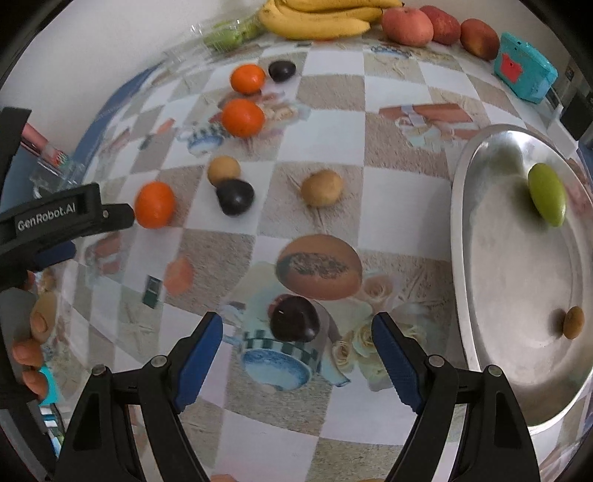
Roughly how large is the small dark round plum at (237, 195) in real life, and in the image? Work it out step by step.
True size ≈ 2.5 cm
Edge pixels: (218, 201), (253, 191)
Size in the image = √((253 − 218)² + (201 − 191)²) = 36 px
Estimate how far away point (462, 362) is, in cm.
10.2
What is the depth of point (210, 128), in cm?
19.5
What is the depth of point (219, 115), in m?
0.198
